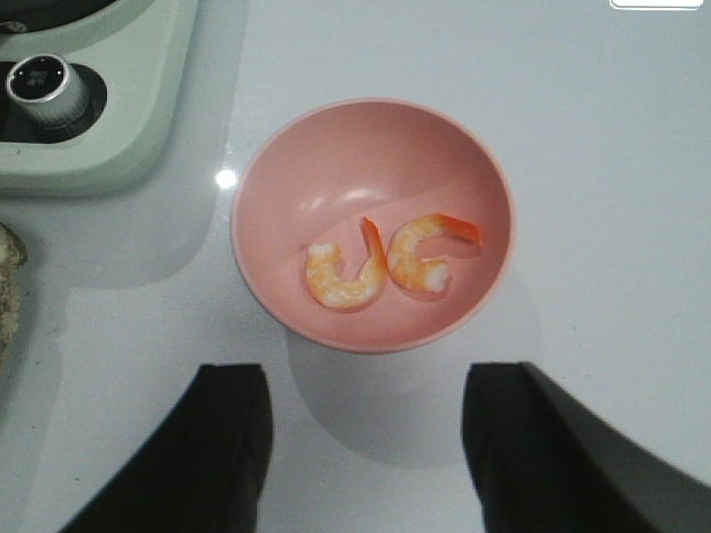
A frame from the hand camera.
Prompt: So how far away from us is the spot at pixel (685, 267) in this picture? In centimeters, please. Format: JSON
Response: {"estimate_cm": 32.2}

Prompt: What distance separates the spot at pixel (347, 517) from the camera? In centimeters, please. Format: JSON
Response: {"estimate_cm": 27.8}

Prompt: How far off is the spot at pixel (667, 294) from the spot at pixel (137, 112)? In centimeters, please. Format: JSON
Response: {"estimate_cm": 30.3}

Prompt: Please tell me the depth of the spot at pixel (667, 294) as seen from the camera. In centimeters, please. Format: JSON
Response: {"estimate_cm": 31.6}

